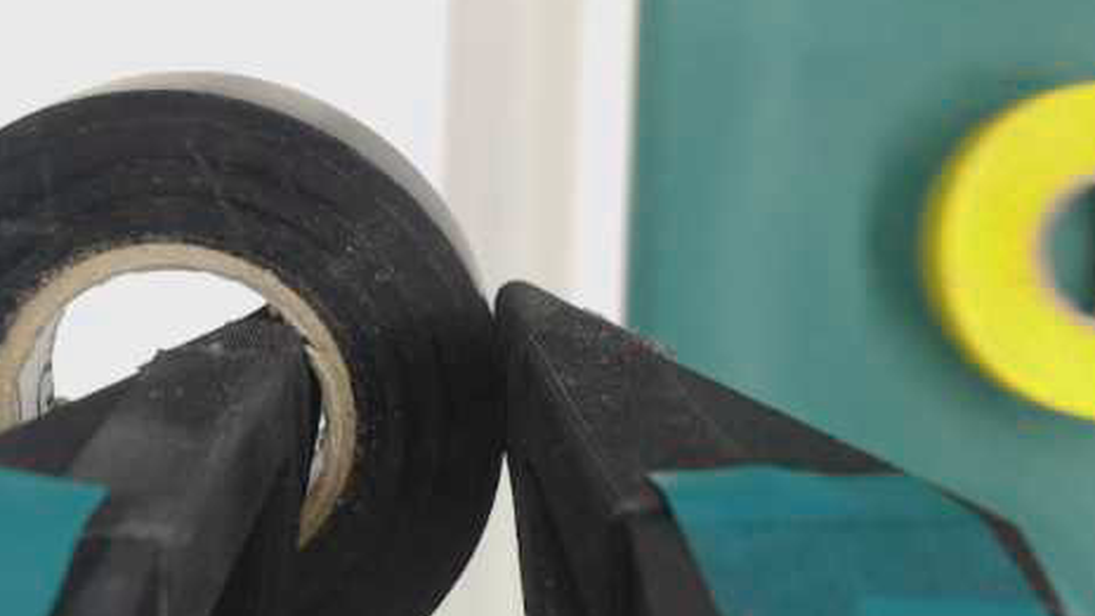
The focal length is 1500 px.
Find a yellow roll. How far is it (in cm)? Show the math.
Position in the image: (1070, 140)
Endpoints: (1045, 93), (1045, 404)
Size in the image = 404 - 93 = 311 px
True size ≈ 7.0 cm
Distance = focal length * true size / size in the image = 1500 * 7.0 / 311 = 33.8 cm
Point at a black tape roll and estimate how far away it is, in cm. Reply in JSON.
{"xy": [232, 175], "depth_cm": 14.1}
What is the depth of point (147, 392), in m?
0.123
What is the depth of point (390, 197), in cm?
14.2
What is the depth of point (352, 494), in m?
0.150
